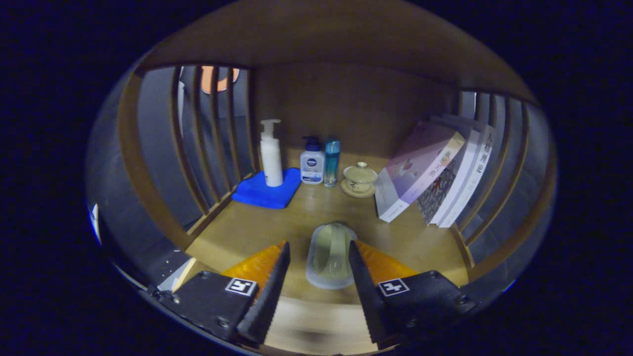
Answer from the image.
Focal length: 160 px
[request] Not the length, the width: how wide is the small white bottle at (313, 156)?
[reply] Around 0.059 m.
[request] Tell me how far into the scene the blue cloth sits, measured from the camera.
[reply] Around 0.333 m.
